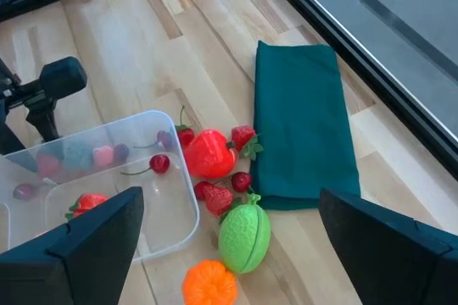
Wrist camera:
Distance check: which is closer to the gripper's fingertips, the dark green rectangular cloth at (304, 163) or the orange bumpy ball?

orange bumpy ball

Which side of the image would the dark green rectangular cloth at (304, 163) move toward on its way to the strawberry at (219, 196), the left or the right?

left

The orange bumpy ball is the goal: which vertical direction on screen gets the strawberry at (219, 196) there?

down

